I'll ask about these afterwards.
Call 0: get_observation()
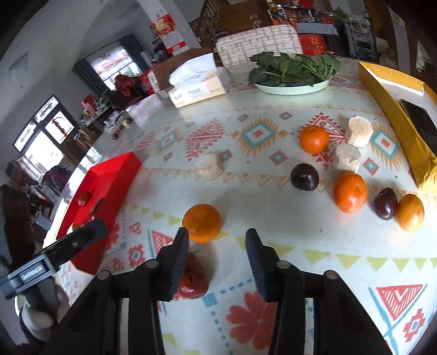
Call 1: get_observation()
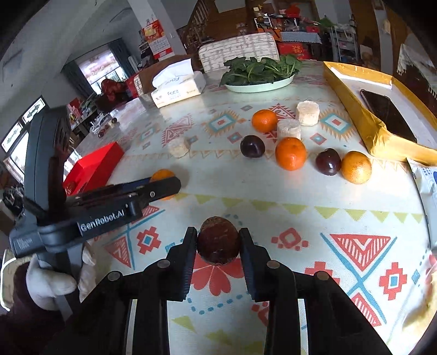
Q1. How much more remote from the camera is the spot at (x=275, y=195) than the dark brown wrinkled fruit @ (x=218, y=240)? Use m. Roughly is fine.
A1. 0.05 m

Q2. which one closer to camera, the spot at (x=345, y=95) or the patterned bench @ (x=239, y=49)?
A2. the spot at (x=345, y=95)

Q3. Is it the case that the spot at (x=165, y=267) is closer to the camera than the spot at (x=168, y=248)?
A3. yep

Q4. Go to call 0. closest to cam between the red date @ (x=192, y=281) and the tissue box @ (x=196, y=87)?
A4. the red date

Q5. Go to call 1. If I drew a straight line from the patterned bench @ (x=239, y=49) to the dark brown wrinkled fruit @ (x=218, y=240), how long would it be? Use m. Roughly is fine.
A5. 0.91 m

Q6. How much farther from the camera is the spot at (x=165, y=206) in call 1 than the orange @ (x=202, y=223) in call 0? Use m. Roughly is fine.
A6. 0.05 m

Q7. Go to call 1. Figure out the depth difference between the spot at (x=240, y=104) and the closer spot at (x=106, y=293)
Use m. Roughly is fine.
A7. 0.23 m

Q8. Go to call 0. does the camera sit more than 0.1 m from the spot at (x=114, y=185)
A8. yep

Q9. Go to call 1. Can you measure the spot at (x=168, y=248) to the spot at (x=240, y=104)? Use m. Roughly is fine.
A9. 0.27 m

